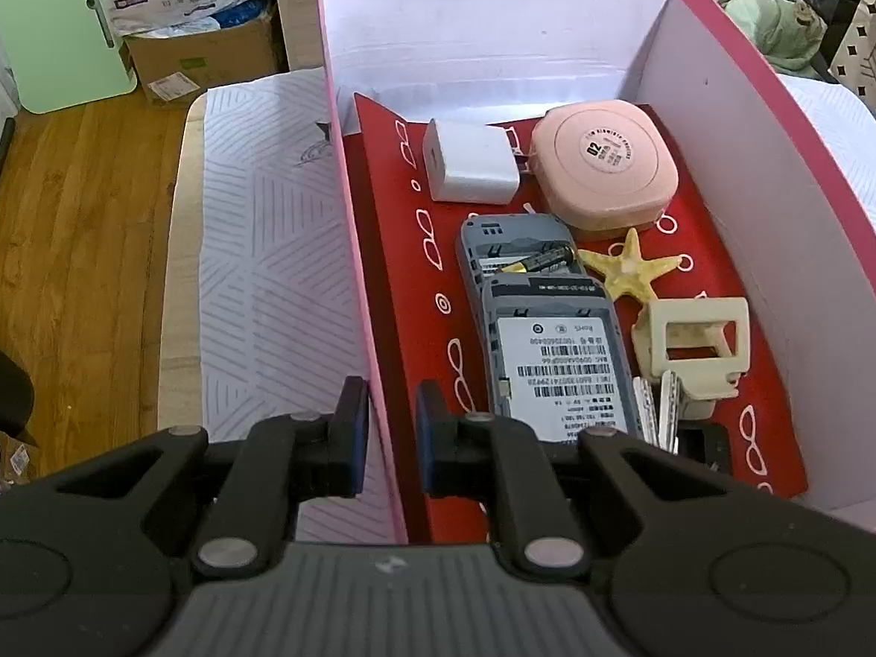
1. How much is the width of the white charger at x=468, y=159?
47 mm
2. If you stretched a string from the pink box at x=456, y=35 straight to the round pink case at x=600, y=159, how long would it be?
100 mm
